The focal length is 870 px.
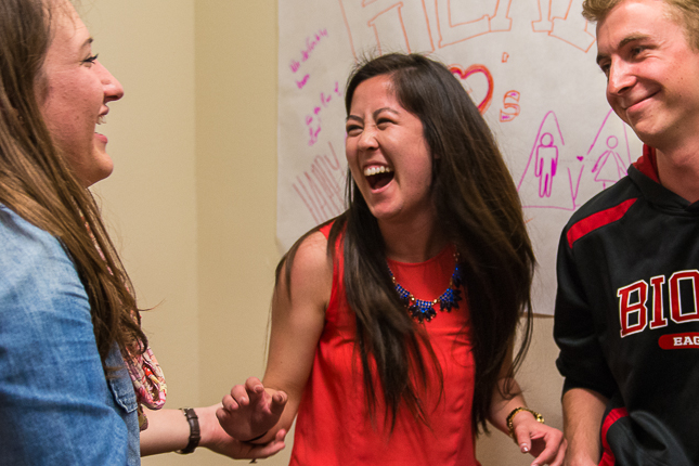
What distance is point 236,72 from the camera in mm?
2385

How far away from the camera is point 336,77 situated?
2122 mm

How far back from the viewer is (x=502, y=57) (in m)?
1.80

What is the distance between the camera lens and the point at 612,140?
5.38ft

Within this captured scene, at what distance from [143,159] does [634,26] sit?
148cm

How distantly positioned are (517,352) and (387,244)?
0.41 metres

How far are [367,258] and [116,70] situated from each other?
1.10m

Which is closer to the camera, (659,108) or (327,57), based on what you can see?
(659,108)

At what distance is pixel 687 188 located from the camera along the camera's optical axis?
4.27 feet

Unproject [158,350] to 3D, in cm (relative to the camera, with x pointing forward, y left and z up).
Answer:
(244, 52, -33)

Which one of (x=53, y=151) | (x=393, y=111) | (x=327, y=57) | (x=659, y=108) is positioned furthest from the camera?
(x=327, y=57)

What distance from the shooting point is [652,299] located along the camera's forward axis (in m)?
1.31

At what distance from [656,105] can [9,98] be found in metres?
0.85

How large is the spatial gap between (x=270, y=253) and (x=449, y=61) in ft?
2.39

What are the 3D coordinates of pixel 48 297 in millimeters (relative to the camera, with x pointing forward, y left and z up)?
(760, 253, -56)

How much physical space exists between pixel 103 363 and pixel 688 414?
33.8 inches

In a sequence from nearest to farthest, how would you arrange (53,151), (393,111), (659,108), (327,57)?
1. (53,151)
2. (659,108)
3. (393,111)
4. (327,57)

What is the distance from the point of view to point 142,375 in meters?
1.02

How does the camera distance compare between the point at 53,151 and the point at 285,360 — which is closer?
the point at 53,151

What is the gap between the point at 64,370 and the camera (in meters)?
0.75

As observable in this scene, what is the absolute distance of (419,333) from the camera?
1.51 m

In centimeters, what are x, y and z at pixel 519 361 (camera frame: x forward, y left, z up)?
(164, -33, -25)
